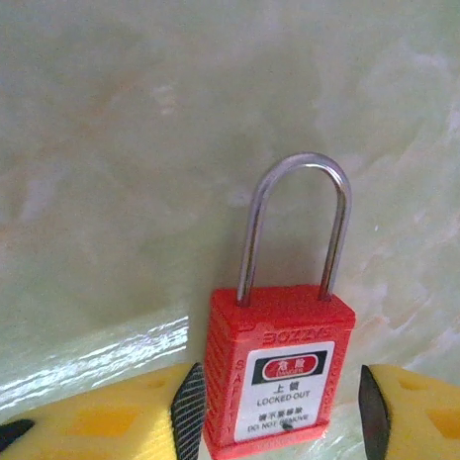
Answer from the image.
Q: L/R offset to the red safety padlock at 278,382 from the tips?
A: 0.001 m left
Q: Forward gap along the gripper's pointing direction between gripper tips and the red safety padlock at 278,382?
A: 0.006 m
